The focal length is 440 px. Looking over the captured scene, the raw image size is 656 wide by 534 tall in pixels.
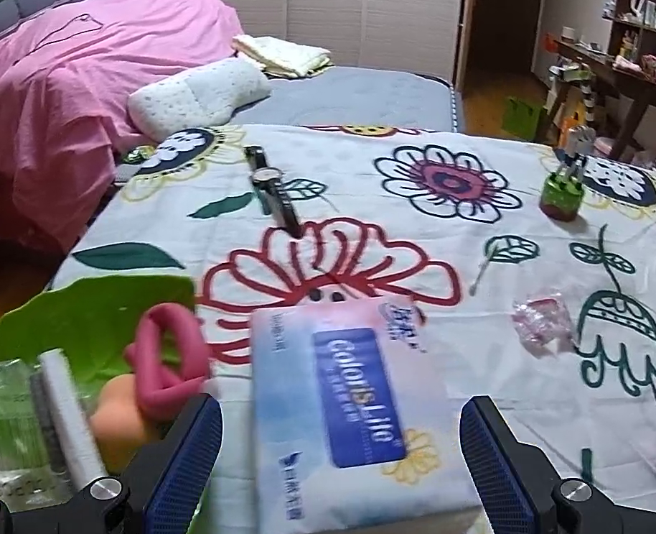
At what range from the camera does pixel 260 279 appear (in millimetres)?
320

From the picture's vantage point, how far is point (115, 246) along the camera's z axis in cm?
35.1

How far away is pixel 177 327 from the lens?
0.216 m

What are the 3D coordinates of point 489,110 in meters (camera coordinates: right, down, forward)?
(1.255, -1.239, 3.160)

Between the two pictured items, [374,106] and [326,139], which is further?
[374,106]

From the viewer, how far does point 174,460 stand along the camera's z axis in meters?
0.086

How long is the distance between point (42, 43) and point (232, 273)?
164.8cm

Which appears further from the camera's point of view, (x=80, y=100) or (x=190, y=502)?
(x=80, y=100)

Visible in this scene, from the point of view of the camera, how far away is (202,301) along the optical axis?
0.299 m

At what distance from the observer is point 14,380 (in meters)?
0.169

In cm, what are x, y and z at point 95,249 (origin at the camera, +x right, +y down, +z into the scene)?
(-20.4, -1.7, 34.9)

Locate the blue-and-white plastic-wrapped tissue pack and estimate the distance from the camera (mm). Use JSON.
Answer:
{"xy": [352, 430], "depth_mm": 171}

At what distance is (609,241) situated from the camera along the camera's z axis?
0.377m

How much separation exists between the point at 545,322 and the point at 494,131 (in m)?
2.870

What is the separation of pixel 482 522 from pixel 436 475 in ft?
0.200

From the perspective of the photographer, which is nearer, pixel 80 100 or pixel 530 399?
pixel 530 399

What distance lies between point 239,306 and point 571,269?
0.272m

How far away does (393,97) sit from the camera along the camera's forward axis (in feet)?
6.293
